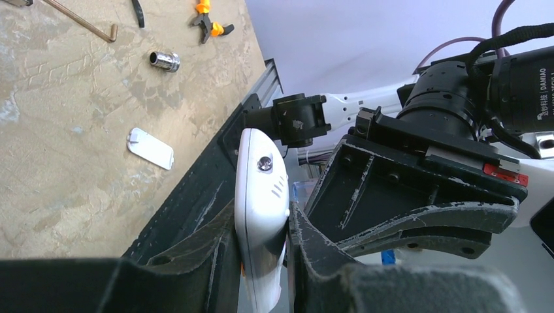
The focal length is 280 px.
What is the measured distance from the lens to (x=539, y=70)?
17.2 centimetres

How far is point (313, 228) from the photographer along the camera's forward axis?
0.113 meters

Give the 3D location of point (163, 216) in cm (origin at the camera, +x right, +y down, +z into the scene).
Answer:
(-12.8, 6.3, 30.5)

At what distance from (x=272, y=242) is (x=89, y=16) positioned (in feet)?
0.903

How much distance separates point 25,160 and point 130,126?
98 mm

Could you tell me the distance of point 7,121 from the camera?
18.4 centimetres

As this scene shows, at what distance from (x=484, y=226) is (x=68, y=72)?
313mm

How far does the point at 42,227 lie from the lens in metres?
0.194

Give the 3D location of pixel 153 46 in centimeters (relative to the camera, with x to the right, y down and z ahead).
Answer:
(-14.9, -13.1, 32.6)

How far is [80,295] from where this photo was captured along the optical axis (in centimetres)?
2.9

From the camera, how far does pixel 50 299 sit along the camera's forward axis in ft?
0.093

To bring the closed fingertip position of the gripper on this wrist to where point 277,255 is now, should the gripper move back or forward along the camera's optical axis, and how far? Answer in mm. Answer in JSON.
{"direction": "back", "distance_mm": 33}

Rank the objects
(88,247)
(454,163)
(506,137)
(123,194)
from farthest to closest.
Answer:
(123,194) → (88,247) → (506,137) → (454,163)

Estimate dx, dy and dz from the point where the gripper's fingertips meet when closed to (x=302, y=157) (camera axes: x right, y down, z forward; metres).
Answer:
(0.071, -0.029, 0.712)

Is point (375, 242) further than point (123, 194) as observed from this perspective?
No

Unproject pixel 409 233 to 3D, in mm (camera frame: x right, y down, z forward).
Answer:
(76, 44, 166)

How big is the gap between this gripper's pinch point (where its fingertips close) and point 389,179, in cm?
7.8

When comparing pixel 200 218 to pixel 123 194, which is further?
pixel 200 218

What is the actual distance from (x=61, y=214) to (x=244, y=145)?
184 mm

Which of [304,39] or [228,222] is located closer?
[228,222]

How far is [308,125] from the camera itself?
0.456m

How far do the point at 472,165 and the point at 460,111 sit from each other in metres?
0.056

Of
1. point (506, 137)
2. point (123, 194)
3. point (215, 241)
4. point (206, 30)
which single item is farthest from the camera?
point (206, 30)

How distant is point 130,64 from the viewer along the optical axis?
288 millimetres

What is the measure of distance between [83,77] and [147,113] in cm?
7.2

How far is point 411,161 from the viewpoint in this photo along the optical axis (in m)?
0.163

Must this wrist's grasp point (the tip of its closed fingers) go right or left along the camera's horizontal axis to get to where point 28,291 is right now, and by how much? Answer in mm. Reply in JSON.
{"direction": "left", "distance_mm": 18}
